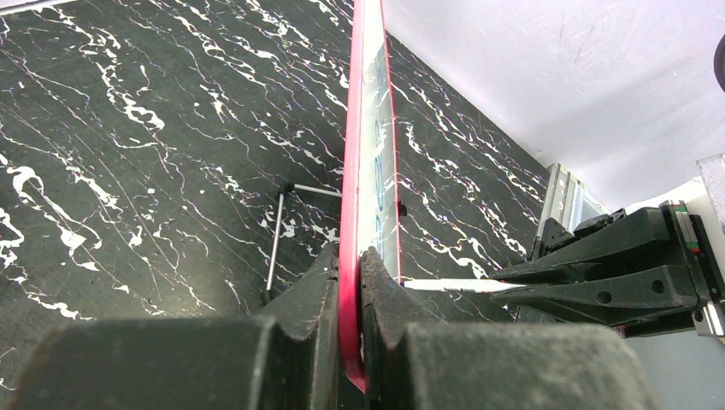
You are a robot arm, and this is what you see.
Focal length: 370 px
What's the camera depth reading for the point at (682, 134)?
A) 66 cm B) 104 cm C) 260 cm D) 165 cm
A
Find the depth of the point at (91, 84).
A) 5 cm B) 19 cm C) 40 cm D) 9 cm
C
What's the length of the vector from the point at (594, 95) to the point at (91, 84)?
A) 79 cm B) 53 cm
A
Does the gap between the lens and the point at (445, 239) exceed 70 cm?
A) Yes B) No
B
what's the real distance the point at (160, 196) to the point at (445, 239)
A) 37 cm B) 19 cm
A
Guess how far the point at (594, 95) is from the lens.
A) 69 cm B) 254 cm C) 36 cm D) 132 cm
A
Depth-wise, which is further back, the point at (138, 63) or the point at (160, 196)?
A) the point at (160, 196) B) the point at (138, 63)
B
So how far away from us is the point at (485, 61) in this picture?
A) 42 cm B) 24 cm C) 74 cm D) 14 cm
C
